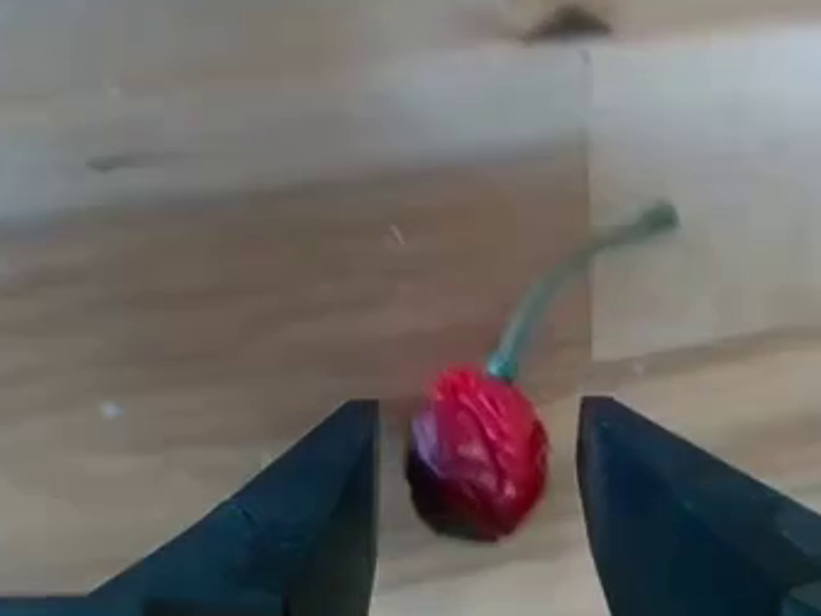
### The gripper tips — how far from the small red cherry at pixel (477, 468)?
6 mm

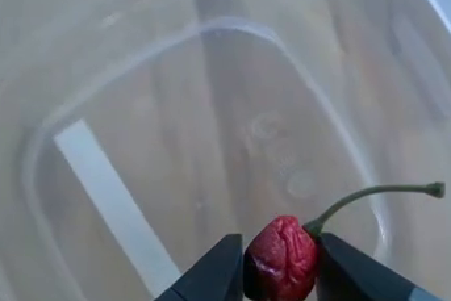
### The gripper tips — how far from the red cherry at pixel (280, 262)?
12 mm

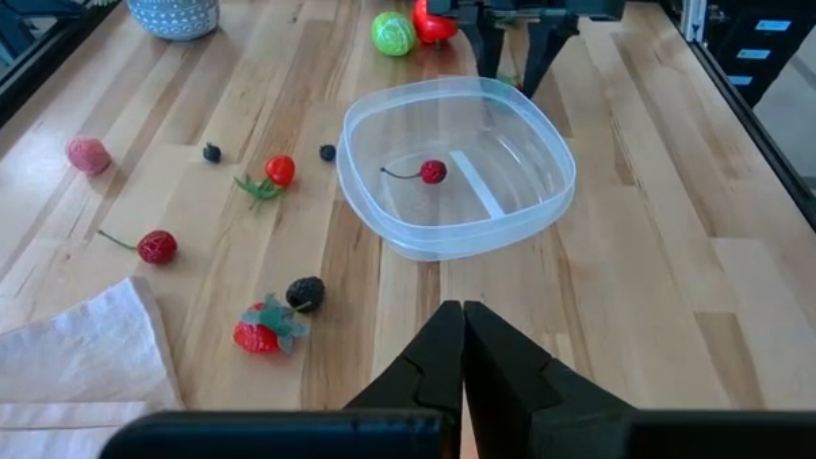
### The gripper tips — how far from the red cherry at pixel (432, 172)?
277 mm

